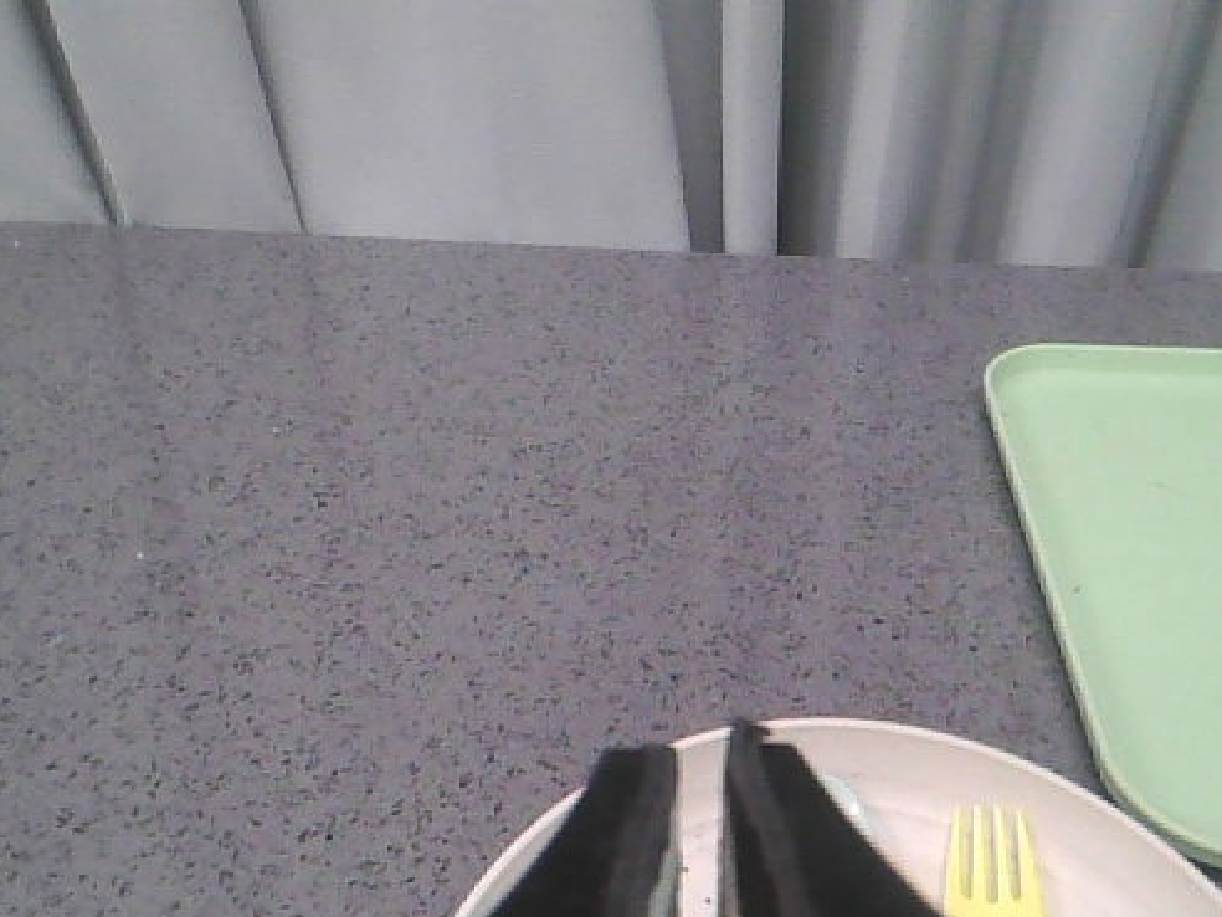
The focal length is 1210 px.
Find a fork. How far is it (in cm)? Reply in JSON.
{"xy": [992, 868], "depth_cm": 31.0}
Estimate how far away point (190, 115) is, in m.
0.562
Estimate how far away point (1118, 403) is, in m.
0.498
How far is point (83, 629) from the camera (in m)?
0.380
